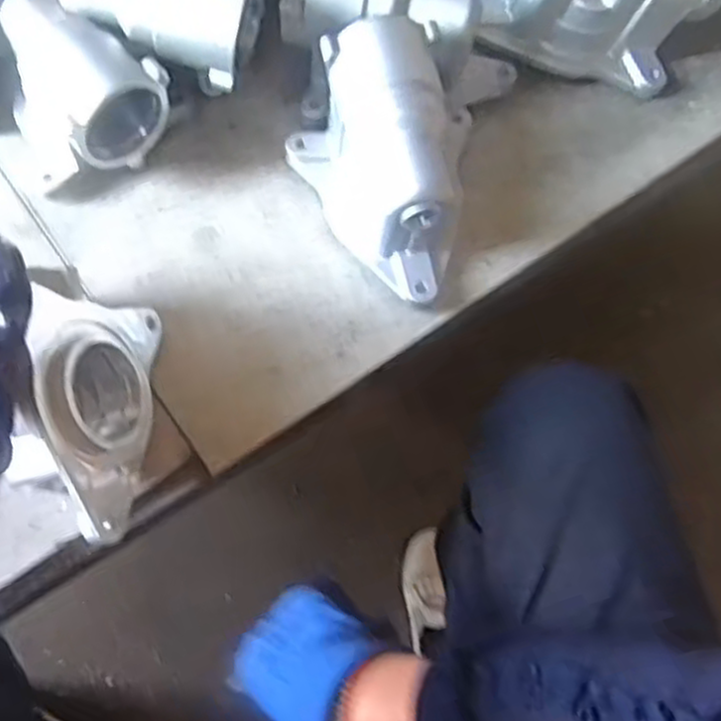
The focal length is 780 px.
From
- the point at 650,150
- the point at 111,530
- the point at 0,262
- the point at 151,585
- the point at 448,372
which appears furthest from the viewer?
the point at 448,372

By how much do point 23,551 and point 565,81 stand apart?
53.1 cm

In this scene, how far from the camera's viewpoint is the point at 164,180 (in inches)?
23.46

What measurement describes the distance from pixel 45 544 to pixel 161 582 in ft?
1.43

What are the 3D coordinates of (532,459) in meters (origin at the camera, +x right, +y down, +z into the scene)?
(0.114, 0.068, 0.548)

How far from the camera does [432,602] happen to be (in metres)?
0.83

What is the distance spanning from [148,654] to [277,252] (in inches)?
21.35

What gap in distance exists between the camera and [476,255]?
592 millimetres

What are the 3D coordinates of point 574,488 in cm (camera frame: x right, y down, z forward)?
(13.7, 8.4, 52.7)

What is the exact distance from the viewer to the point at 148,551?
0.89 m

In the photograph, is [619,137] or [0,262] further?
[619,137]

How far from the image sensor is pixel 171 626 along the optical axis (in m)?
0.88

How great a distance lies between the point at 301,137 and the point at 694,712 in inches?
17.53

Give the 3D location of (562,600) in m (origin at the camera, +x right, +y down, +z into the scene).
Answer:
(0.128, 0.155, 0.516)

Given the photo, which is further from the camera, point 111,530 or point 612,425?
point 612,425

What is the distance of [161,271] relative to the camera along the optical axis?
1.850 feet

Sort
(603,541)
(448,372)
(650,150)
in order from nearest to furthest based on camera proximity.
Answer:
(603,541)
(650,150)
(448,372)

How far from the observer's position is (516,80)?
63.1 cm

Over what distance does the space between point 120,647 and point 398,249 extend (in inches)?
23.35

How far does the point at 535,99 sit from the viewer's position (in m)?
0.63

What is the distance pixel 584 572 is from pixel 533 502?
0.06 metres

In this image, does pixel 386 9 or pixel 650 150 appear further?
pixel 650 150

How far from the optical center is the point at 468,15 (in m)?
0.57
